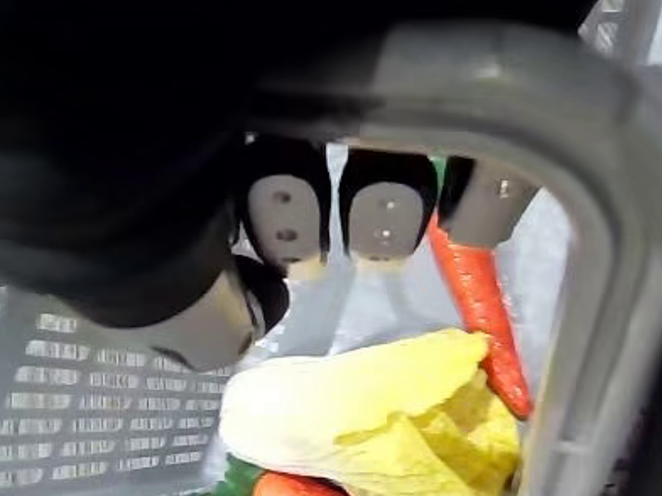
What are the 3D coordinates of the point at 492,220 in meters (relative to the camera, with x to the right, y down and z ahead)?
(0.033, -0.006, 0.108)

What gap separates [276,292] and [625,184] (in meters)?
0.069

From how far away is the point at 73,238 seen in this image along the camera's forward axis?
0.073m

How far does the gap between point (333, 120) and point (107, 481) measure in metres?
0.326

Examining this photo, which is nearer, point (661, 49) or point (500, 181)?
point (500, 181)

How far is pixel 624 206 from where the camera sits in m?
0.078

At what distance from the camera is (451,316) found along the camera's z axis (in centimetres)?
35.3

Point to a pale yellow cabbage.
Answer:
[363, 427]

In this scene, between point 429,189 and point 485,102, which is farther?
point 429,189

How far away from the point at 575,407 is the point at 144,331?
9.4cm

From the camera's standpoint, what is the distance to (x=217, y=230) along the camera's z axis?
90mm

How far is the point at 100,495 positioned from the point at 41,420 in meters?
0.067

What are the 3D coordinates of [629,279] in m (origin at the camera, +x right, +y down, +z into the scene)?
(0.050, 0.006, 0.091)

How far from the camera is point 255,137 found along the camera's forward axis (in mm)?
88

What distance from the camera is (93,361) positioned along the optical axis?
0.294 m

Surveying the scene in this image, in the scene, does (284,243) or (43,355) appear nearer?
(284,243)

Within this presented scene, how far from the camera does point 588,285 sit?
95 mm

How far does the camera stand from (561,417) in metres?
0.118
